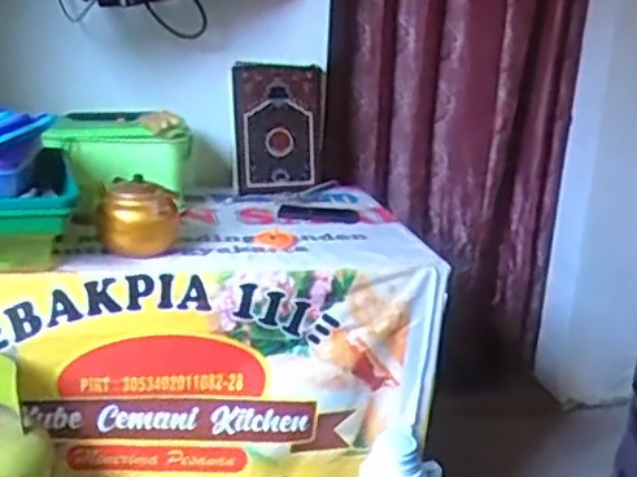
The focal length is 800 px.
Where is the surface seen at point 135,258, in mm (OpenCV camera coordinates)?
(-305, 34, 1324)

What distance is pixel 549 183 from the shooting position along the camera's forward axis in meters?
2.194

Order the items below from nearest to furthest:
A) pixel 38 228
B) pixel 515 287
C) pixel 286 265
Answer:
pixel 38 228
pixel 286 265
pixel 515 287

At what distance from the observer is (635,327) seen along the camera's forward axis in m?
2.201

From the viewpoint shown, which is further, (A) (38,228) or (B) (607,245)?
(B) (607,245)

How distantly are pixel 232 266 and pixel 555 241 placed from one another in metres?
1.183

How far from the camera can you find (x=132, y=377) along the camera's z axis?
1.358m

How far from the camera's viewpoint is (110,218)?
1323mm

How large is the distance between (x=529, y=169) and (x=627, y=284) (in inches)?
16.14

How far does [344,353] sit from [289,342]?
104 millimetres

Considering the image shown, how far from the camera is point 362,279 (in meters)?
1.383

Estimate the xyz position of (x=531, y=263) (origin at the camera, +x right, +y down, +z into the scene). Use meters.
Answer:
(0.597, 0.071, 2.242)

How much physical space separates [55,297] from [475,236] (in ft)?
4.142

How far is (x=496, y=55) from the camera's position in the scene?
2.045 metres

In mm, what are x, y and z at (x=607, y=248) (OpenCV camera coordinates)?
(775, 26, 2142)

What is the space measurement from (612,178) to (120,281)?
1382mm

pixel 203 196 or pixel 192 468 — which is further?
pixel 203 196

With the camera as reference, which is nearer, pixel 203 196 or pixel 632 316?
pixel 203 196

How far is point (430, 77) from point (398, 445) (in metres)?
0.992

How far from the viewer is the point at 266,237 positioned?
147.9cm

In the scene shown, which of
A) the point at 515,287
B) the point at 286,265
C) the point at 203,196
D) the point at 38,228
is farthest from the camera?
the point at 515,287

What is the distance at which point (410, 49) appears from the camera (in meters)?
1.980

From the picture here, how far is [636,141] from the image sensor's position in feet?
6.770
